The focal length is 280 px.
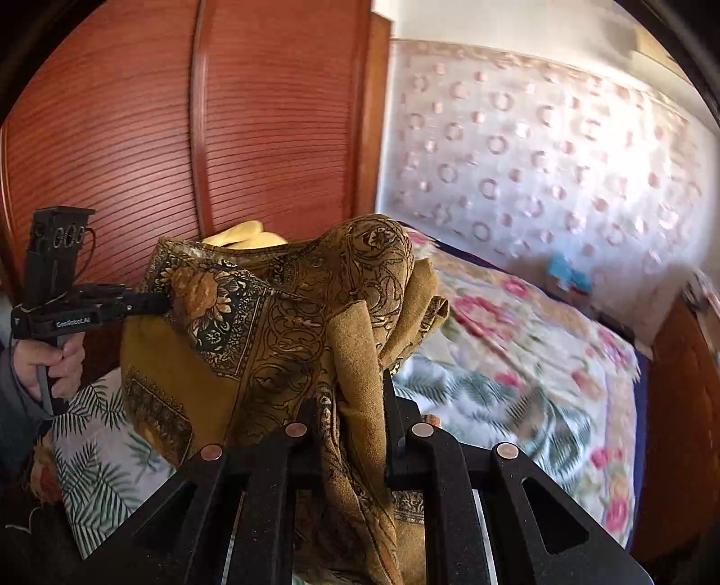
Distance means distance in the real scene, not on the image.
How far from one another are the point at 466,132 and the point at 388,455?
189.1 cm

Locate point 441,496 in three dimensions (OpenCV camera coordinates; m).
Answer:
(0.019, 0.043, 0.050)

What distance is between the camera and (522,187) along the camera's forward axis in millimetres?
1361

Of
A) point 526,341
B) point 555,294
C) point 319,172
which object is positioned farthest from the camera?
point 555,294

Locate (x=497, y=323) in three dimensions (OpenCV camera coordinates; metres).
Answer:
(0.484, 0.057, 0.875)

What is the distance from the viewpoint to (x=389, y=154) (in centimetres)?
182.7

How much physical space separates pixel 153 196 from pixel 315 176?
24.97 inches

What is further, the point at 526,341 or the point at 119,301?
the point at 526,341

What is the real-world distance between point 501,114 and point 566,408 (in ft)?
5.25

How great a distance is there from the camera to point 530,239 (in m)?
1.47

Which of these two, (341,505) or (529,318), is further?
(529,318)

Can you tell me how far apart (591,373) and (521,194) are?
1165mm

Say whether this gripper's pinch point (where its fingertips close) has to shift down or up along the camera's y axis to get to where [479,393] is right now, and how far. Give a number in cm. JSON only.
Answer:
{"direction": "down", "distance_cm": 18.0}

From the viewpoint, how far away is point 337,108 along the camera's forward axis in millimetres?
904

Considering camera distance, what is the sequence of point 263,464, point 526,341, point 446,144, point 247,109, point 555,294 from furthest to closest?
point 446,144
point 555,294
point 526,341
point 247,109
point 263,464

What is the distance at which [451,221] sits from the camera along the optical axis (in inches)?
70.03

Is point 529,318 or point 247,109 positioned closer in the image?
point 247,109

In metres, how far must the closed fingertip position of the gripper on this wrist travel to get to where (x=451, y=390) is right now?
0.57

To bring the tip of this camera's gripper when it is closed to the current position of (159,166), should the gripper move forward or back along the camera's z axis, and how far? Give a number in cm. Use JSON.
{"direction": "forward", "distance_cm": 43.4}

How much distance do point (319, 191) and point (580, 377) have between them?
122.2cm

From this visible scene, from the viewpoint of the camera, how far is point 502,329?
85.0 centimetres

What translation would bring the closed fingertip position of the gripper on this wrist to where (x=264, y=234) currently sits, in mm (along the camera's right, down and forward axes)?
(-285, -256, 658)

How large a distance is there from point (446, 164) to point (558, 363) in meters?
1.44

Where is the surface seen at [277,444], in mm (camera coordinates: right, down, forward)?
(-23, 40, 71)

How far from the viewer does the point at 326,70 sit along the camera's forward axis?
754 mm

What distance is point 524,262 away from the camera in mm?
1552

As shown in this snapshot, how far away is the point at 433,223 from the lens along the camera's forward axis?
1876 millimetres
